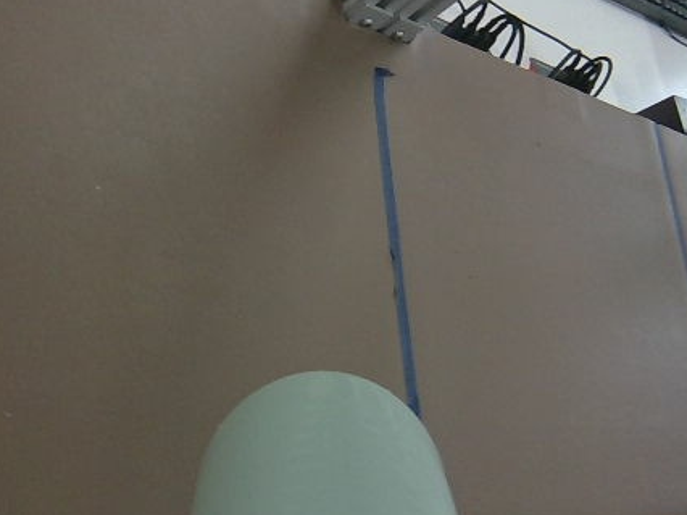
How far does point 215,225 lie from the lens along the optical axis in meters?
0.428

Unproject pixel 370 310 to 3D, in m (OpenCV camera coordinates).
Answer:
(0.017, 0.034, 0.485)

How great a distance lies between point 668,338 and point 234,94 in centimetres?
46.4

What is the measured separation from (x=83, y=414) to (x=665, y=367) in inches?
20.75

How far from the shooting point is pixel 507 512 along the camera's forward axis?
1.662 feet

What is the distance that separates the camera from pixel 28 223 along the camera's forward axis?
358 mm

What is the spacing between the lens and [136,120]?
16.39 inches

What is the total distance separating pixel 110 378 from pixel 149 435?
34mm

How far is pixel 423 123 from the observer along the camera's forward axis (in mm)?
579

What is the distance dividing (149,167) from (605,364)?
409 mm

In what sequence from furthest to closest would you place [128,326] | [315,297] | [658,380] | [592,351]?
[658,380]
[592,351]
[315,297]
[128,326]

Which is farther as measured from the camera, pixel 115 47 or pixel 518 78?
pixel 518 78

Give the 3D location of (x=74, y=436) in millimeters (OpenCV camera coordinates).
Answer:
(-125, 84, 341)

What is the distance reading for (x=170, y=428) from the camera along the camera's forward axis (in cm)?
37.3

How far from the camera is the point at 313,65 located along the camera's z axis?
1.710 ft

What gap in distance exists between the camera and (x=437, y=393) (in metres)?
0.500

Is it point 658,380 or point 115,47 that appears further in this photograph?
point 658,380

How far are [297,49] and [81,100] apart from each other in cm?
17.3

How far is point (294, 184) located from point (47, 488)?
0.235 m

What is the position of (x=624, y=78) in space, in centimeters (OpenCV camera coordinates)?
(37.5, -24.0, 103.7)

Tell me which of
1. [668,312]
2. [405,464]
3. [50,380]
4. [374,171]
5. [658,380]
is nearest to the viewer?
[405,464]

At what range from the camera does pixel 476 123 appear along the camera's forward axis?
2.036ft

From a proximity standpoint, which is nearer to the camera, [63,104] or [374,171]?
[63,104]
